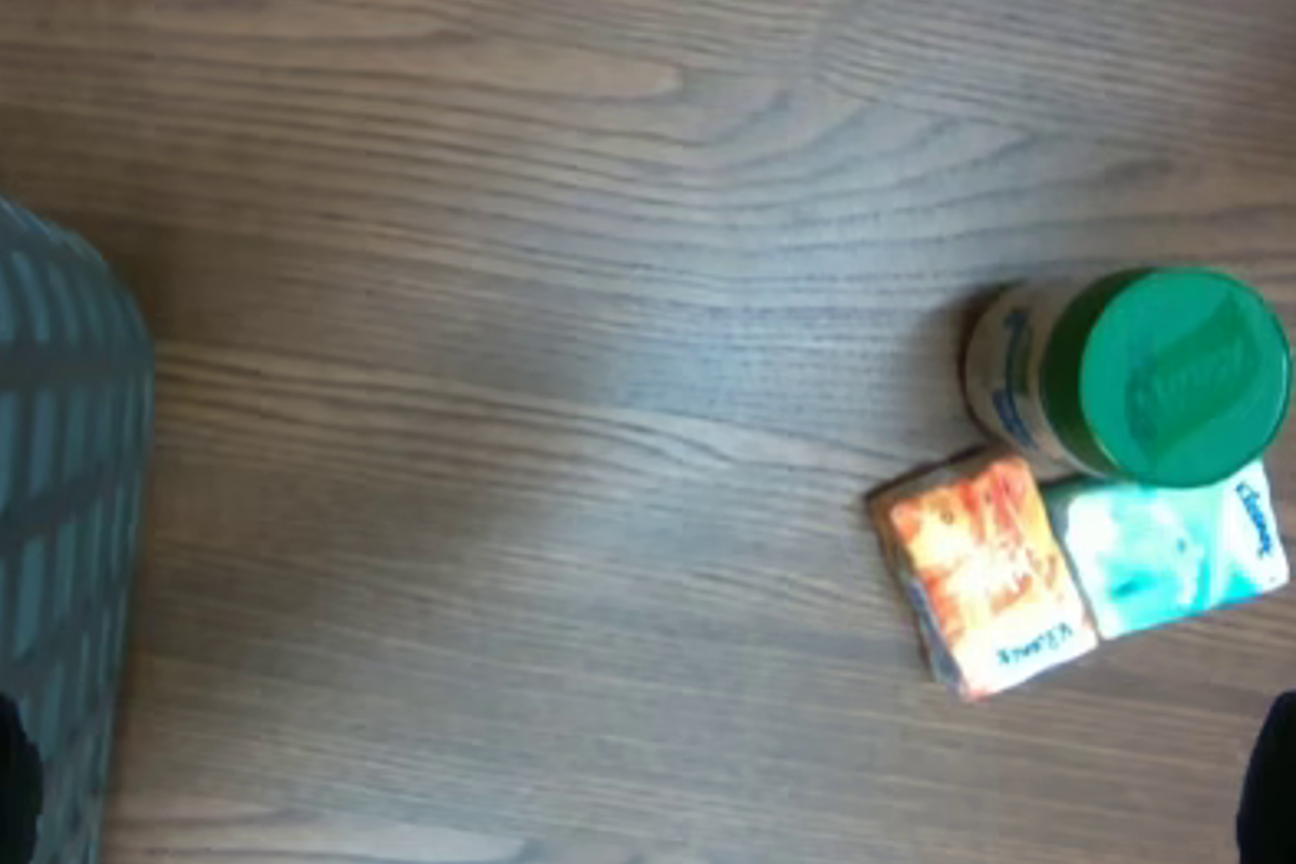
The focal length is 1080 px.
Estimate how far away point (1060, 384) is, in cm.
31.9
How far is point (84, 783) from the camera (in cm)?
32.5
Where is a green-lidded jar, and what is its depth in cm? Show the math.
Position in the image: (1129, 364)
Opposite edges: (1127, 272), (1127, 479)
Apparent size = 479 - 272 = 207 px
True size ≈ 6.0 cm
Distance = focal length · true size / apparent size = 1080 · 6.0 / 207 = 31.3 cm
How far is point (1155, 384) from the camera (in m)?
0.310
